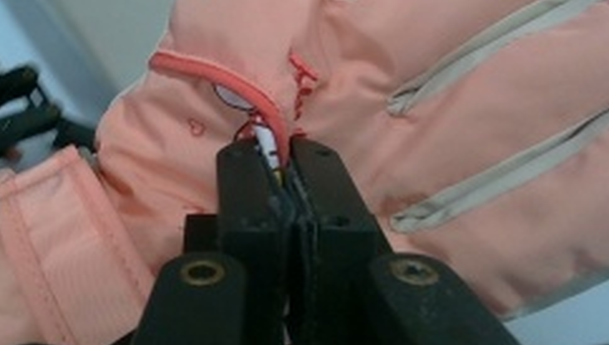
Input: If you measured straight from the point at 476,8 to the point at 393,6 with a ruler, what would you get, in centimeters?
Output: 1.4 centimeters
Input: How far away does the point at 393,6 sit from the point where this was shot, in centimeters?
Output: 9.9 centimeters
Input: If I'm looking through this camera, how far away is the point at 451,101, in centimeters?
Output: 10.0 centimeters
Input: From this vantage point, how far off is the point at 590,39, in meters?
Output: 0.098 meters
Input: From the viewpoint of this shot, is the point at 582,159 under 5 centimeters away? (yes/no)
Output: no
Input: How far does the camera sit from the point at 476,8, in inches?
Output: 3.9 inches
